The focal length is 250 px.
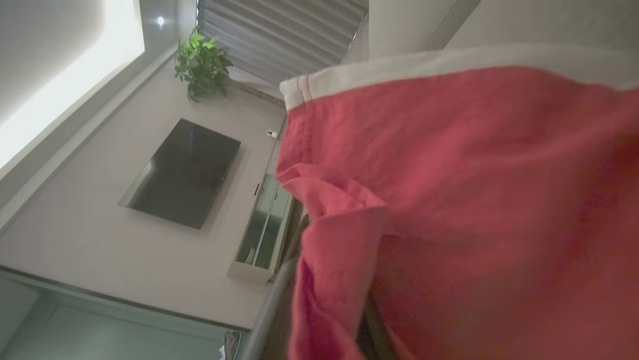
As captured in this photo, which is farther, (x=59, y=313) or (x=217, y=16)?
(x=217, y=16)

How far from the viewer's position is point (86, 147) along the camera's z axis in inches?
93.97

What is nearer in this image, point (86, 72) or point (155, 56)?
point (86, 72)

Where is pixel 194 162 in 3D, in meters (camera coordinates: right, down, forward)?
(-1.319, -0.185, 2.645)

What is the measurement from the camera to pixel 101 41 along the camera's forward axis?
2536 millimetres

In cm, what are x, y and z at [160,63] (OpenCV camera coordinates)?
(-207.8, -152.1, 332.8)

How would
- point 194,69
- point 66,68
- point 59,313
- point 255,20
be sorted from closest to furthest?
point 59,313, point 66,68, point 194,69, point 255,20

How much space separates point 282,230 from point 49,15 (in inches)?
100.50

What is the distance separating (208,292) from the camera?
2.040 metres

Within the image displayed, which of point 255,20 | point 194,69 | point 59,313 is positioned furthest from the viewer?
point 255,20

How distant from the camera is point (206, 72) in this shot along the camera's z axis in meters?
3.147

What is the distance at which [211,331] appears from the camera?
204.6cm

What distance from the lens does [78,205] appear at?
2081 mm

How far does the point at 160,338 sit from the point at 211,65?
2964 millimetres

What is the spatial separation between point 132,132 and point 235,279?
191.5 cm

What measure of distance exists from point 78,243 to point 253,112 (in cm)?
234.4

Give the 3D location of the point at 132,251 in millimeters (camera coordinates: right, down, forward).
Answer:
(-1576, 600, 2027)

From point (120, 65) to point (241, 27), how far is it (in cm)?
160.4

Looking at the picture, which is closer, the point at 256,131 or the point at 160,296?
the point at 160,296

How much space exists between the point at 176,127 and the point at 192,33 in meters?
1.440

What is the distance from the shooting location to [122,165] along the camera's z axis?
241.3 centimetres

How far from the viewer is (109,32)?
258.7cm

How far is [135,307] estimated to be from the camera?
5.972 ft
